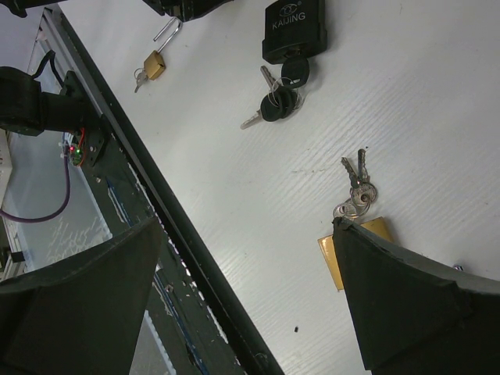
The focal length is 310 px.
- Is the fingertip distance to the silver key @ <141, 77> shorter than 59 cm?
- Yes
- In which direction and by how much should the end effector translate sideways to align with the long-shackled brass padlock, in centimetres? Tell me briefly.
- 12.2 cm left.
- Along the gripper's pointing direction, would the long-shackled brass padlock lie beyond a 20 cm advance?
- Yes
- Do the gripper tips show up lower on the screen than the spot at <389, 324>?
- No.
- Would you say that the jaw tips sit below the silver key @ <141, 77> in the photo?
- Yes.
